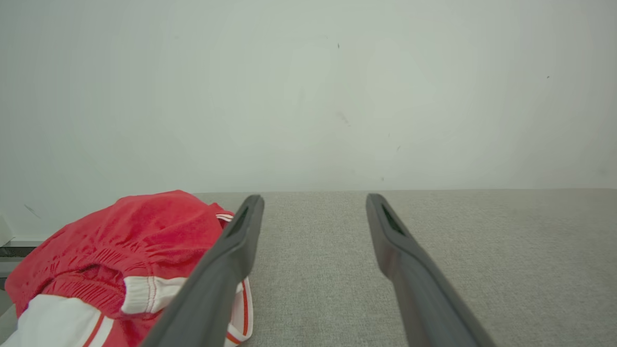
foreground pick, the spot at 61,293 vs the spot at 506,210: The spot at 61,293
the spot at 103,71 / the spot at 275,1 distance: 42 cm
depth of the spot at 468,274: 25 cm
